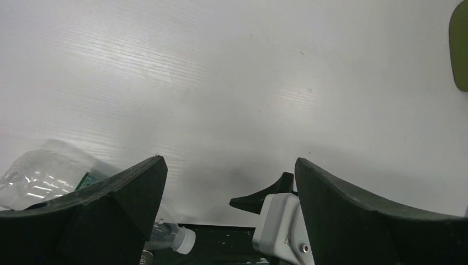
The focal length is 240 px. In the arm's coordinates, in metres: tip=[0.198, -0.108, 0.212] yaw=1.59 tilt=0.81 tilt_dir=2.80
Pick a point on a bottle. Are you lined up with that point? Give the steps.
Bottle: pixel (173, 237)
Where the gripper would land, going straight down: (186, 127)
Gap right in the image ≈ -0.027 m
Gap up in the image ≈ -0.150 m
Image right, in the arm's axes = (cos(yaw), sin(yaw)) = (cos(1.59), sin(1.59)) = (-0.019, 1.000)
Image up, in the arm's axes = (-sin(yaw), cos(yaw)) = (-1.000, -0.019)
Move = gap right × image right + gap up × image up = -0.027 × (-0.019, 1.000) + (-0.150) × (-1.000, -0.019) = (0.151, -0.024) m
New position = tip + move = (0.198, -0.108) + (0.151, -0.024) = (0.349, -0.132) m
Distance to move = √(0.151² + (-0.024)²) = 0.153 m
Lined up (within 0.02 m)? 0.153 ≥ 0.02, so no
